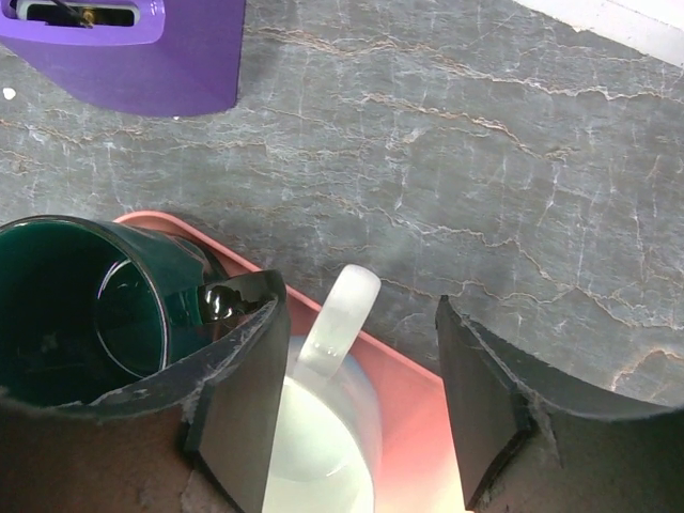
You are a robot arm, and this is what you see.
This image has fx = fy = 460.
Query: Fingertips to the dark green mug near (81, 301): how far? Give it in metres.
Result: ~0.161 metres
